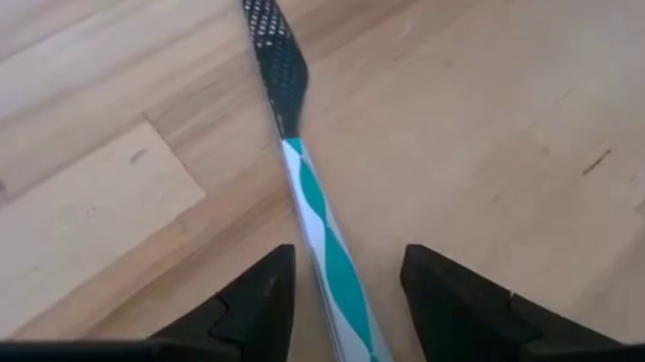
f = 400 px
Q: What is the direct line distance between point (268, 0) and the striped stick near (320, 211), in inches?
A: Somewhere around 3.1 in.
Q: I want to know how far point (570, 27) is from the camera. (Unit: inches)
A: Point (570, 27) sits about 4.9 in away.
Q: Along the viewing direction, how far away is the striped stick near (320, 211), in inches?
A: I'd estimate 3.9 in.
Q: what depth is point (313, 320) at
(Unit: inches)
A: Depth: 3.6 in.
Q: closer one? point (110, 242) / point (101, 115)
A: Going with point (110, 242).
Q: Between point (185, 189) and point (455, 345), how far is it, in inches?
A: About 2.9 in apart.
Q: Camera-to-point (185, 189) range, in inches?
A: That's 4.1 in.
